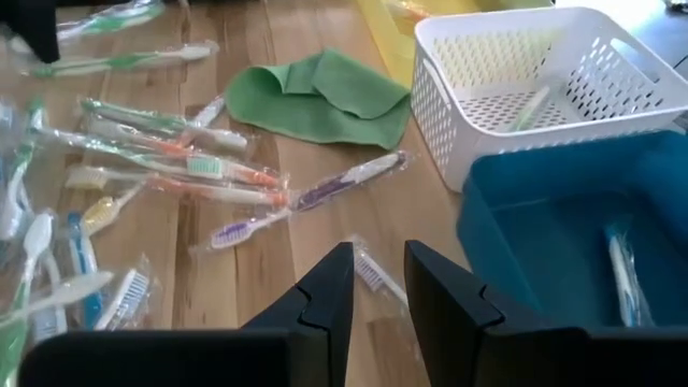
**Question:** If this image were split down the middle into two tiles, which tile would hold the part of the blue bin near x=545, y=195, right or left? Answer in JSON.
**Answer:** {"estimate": "right"}

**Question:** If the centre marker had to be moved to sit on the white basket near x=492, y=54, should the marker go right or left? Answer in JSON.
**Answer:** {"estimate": "right"}

